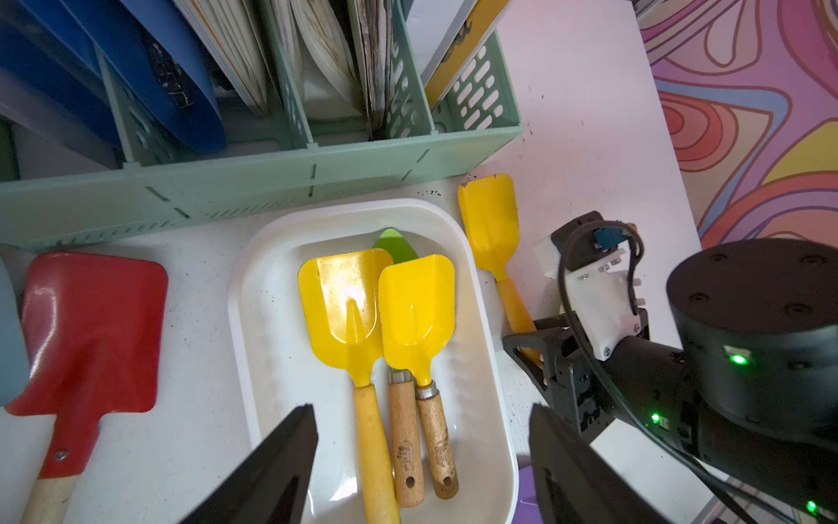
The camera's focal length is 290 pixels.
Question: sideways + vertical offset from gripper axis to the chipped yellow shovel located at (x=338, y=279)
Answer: Left 6.3 cm, then down 2.8 cm

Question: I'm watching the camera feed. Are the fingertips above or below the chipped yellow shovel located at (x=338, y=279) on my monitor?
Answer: Below

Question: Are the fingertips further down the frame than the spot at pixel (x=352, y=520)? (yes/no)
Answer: No

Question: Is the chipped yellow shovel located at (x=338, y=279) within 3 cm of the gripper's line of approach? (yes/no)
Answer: No

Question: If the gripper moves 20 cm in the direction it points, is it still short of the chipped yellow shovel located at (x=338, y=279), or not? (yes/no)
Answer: No

